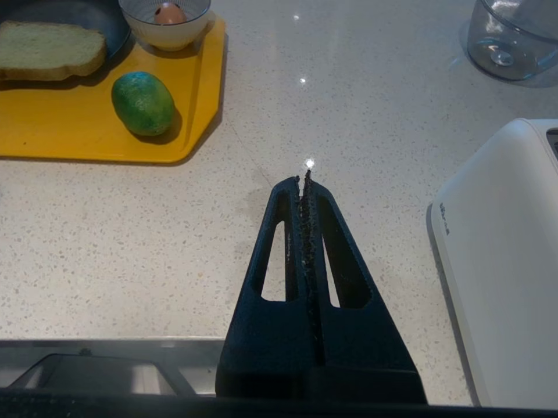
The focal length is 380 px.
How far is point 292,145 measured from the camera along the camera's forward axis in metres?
0.411

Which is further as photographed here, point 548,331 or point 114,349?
point 114,349

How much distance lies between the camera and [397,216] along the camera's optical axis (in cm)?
37.3

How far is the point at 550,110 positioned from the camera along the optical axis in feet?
1.515

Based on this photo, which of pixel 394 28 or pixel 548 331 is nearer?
pixel 548 331

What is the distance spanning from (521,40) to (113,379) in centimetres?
58.6

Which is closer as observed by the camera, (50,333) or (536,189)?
(536,189)

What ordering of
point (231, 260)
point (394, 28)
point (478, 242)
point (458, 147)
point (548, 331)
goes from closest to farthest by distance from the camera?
1. point (548, 331)
2. point (478, 242)
3. point (231, 260)
4. point (458, 147)
5. point (394, 28)

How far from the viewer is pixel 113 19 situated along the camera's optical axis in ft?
1.611

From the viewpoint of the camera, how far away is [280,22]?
0.516 metres

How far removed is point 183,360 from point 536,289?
0.843 feet

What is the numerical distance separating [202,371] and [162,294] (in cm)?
7.5

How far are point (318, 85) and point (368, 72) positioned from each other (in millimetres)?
68

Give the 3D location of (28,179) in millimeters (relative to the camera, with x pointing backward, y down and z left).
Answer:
(-375, -30, 260)

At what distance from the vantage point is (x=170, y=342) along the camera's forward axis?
0.304 m

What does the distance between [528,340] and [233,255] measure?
0.758 ft

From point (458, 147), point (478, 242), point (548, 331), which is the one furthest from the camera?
point (458, 147)

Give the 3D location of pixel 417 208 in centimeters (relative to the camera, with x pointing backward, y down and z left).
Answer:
(-37.8, 0.0, -13.8)

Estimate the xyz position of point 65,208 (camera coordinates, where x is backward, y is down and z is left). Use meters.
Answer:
(-0.361, 0.000, 0.211)

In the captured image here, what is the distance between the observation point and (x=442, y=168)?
15.93 inches

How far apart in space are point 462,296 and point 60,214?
0.375m

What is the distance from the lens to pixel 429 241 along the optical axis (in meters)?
0.363

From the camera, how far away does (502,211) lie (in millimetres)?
270
